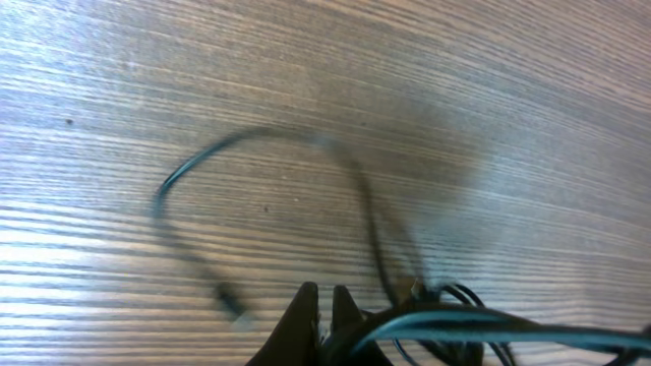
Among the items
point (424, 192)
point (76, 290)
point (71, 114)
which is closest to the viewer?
point (71, 114)

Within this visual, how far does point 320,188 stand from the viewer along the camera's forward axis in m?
0.19

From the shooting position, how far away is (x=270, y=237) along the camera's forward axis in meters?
0.19

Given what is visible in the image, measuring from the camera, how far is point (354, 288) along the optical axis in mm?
218

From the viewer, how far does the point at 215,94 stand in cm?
16.1

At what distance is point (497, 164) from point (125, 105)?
0.730 feet

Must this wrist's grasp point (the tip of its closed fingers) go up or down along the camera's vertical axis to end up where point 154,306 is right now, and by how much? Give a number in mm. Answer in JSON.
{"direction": "down", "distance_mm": 34}

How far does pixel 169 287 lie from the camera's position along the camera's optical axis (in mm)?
181

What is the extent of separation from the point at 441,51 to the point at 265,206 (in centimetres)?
13.4

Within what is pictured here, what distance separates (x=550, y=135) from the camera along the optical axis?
0.23 meters

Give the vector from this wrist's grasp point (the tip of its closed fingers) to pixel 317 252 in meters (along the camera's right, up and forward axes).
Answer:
(-0.004, -0.008, 0.107)

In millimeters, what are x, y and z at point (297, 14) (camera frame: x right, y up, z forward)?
(-14, 83, 161)

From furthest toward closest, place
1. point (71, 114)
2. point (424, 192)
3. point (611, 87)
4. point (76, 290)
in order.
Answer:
point (611, 87) > point (424, 192) > point (76, 290) > point (71, 114)

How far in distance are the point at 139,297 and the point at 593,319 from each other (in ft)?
1.26

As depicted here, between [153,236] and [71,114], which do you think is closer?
[71,114]

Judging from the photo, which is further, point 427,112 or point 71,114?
point 427,112

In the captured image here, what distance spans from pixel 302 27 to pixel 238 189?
3.51 inches

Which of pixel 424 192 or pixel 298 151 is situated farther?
pixel 424 192

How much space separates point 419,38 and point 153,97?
14.2 centimetres

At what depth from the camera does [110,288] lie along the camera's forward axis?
0.17m

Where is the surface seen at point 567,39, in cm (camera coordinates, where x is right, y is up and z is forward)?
(15.6, 9.4, 21.1)

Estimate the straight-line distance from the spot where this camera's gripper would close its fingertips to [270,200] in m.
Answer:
0.10

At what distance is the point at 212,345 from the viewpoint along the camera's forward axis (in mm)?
199

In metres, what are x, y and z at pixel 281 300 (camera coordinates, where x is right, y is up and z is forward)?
(-0.028, -0.072, 0.204)

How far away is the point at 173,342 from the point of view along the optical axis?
192 millimetres

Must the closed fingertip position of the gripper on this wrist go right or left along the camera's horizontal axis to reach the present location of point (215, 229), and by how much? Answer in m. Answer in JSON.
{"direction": "left", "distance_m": 0.060}

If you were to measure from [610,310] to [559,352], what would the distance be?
0.213 ft
